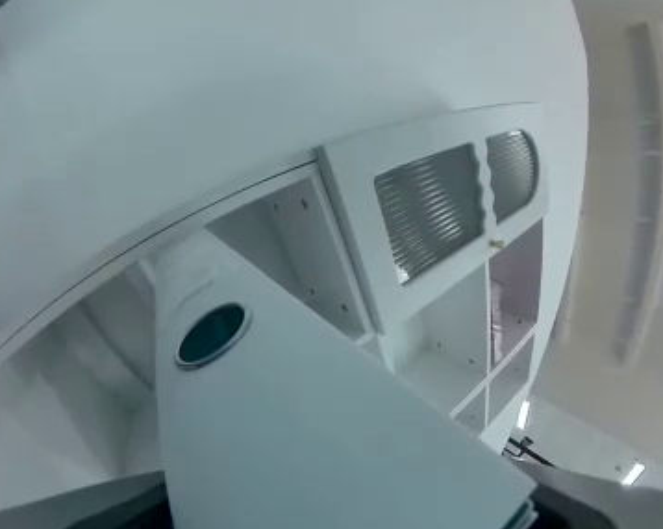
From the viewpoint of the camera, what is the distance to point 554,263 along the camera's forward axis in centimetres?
143.7

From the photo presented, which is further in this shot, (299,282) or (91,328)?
(299,282)

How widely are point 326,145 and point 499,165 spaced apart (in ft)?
1.411

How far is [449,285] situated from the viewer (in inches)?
20.81

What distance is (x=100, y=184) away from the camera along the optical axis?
1.410ft

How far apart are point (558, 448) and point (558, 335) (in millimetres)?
2432

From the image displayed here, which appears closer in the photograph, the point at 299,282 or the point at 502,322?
the point at 299,282

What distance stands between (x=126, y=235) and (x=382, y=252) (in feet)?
1.118

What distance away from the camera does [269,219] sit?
1.976 ft

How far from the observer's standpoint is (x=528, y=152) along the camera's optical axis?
633 mm

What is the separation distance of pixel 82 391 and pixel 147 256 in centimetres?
34.2

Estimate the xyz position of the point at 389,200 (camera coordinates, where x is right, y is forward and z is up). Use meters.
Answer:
(0.088, 0.434, 0.099)

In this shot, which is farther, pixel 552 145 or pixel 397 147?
pixel 552 145

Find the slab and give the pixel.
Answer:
(315, 513)

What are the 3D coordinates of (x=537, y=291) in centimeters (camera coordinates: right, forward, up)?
(69.6, 82.5, -5.9)

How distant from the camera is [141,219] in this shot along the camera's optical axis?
0.470 m

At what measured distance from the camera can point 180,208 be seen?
0.307 meters

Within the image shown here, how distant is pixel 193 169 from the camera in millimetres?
509
